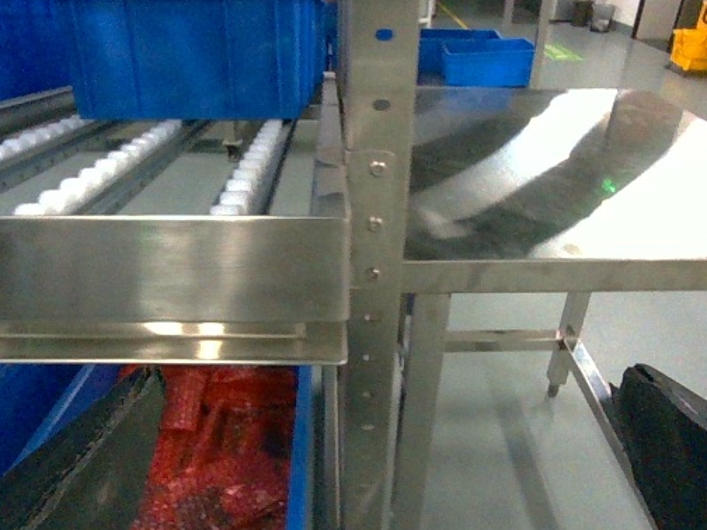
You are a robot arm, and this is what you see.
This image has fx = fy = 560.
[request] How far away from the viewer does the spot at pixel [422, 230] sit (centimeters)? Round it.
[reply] 59
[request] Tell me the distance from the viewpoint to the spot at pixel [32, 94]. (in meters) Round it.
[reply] 0.84
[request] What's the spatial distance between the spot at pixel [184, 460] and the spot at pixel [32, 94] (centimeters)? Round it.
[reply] 60
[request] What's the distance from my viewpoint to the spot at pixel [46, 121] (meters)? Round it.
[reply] 0.83
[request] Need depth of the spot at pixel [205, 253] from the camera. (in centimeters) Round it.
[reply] 32
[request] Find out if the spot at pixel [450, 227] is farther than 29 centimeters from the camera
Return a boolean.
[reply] True
